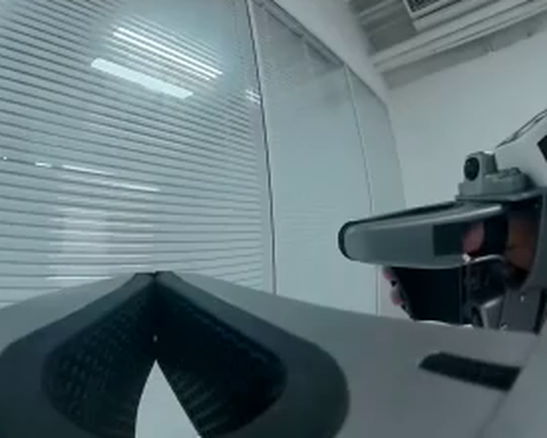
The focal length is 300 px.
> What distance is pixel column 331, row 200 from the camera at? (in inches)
57.1 in.
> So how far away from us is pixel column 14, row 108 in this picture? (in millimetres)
376 mm.
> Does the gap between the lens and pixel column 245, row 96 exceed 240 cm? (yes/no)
No.
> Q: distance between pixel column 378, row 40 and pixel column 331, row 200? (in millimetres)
2526 mm.
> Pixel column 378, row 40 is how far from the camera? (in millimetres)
3012 mm.
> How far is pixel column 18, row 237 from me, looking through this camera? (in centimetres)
40.3 cm.
